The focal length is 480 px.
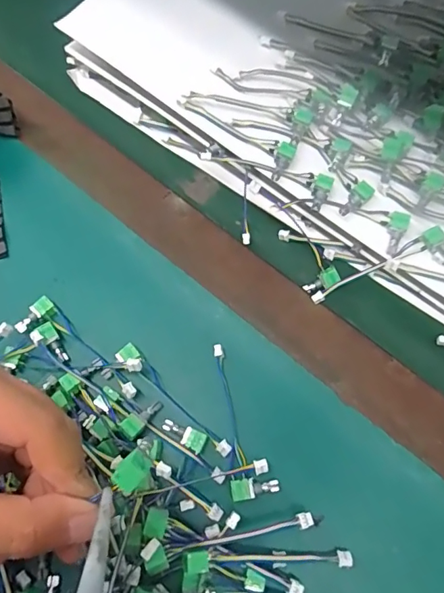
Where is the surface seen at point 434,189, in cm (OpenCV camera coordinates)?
(14.0, -7.0, 31.1)

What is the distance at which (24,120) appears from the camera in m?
0.392

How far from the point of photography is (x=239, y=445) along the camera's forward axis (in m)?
0.301

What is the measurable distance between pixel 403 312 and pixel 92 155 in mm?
266

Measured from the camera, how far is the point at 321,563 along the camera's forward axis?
0.277 metres

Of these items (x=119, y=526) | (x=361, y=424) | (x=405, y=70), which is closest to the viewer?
(x=119, y=526)

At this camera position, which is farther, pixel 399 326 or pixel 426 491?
pixel 399 326

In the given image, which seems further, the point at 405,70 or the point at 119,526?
the point at 405,70

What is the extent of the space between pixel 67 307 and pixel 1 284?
55mm

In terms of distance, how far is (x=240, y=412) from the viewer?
0.309m

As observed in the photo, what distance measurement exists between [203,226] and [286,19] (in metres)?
0.174

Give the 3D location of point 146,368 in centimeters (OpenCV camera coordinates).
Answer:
(-5.0, 4.8, 32.4)

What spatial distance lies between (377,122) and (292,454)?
0.773 feet

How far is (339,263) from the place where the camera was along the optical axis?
357 mm

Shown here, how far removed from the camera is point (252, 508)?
0.288m

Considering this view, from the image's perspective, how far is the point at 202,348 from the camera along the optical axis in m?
0.324

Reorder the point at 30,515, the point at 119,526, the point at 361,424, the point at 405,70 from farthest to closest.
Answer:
the point at 405,70 > the point at 361,424 > the point at 119,526 > the point at 30,515

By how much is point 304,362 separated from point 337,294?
0.072m

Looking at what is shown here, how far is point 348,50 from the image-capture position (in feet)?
1.175

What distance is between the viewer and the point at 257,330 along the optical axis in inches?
12.90

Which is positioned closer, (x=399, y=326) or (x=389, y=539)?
(x=389, y=539)

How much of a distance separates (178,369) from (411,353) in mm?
169

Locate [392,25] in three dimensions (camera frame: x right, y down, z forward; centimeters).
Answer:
(13.3, -21.1, 36.8)
